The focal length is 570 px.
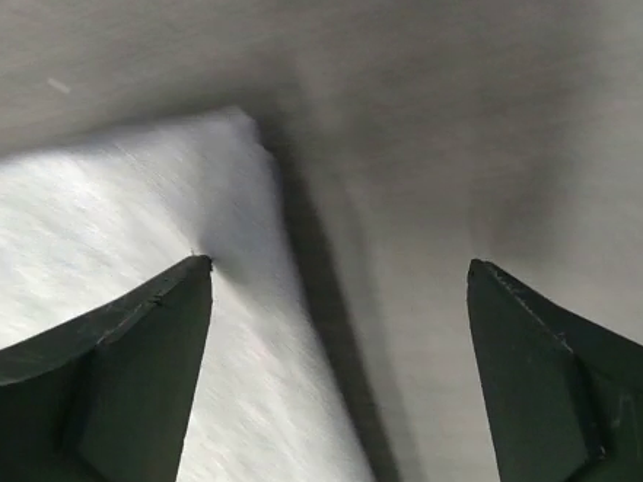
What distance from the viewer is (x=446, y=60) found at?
13.9 cm

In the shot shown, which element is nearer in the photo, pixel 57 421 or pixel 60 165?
pixel 57 421

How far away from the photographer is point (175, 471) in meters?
0.13

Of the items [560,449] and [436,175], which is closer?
[560,449]

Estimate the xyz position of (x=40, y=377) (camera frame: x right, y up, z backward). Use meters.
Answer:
(-0.035, -0.017, -0.073)

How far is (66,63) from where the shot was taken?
0.581ft

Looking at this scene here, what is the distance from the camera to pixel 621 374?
74 mm

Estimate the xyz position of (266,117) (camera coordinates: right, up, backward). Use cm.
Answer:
(-1.6, 3.5, -16.2)

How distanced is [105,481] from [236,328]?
0.359ft

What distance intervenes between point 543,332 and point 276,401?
0.433ft

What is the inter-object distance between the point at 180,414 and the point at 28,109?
12.2cm

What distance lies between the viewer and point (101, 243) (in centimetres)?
20.3

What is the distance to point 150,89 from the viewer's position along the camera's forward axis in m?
0.17

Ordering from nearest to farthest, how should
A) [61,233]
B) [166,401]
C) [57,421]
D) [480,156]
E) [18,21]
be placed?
1. [57,421]
2. [166,401]
3. [480,156]
4. [18,21]
5. [61,233]

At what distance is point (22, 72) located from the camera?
18.4 centimetres

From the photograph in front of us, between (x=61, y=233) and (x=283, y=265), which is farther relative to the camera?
(x=61, y=233)

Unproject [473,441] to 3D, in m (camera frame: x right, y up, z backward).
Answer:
(0.049, -0.065, -0.187)

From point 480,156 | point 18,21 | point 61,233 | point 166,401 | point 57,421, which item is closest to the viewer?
point 57,421

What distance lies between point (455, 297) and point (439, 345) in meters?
0.02

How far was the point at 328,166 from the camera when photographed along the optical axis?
0.16 m

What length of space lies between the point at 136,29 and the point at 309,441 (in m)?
0.15

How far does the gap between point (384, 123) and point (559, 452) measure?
0.303 ft

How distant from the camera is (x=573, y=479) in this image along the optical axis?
0.08 meters
